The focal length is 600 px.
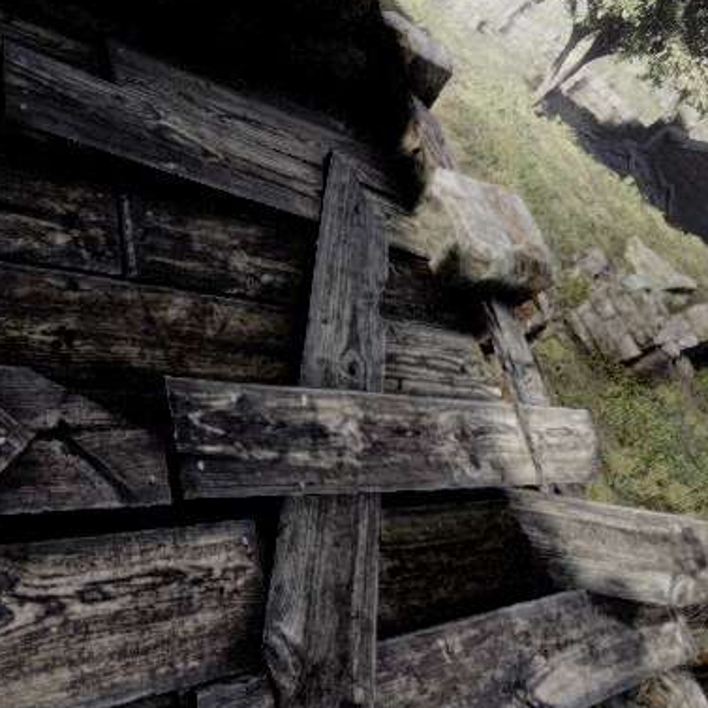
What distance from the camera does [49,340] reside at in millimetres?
1589

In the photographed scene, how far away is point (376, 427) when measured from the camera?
2.17 meters

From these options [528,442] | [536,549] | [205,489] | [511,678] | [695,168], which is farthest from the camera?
[695,168]

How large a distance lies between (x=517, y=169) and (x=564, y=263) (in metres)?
2.35

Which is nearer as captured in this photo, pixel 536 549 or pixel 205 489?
pixel 205 489

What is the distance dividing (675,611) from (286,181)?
2.64 meters

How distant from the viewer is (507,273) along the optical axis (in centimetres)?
313

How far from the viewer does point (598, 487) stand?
9.32 meters

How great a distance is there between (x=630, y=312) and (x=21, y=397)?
1228 centimetres

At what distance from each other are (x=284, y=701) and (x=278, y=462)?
611 mm

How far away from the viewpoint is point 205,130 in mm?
2359

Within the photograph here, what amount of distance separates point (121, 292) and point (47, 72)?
820 mm

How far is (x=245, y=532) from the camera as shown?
5.55 ft

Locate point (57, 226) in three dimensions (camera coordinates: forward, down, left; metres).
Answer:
(1.78, -0.41, 0.95)

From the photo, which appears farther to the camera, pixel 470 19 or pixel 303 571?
pixel 470 19

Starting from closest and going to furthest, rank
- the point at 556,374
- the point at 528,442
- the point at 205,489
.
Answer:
the point at 205,489 → the point at 528,442 → the point at 556,374

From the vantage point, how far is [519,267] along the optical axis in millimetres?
3201

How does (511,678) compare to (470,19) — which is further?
(470,19)

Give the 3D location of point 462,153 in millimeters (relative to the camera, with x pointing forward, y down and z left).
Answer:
(13923, -4534, -2346)

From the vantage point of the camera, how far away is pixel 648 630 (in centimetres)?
283

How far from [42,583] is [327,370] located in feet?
3.86

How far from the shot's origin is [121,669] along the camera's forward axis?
1.33m

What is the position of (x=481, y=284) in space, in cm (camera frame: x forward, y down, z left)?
(312, -35, -61)
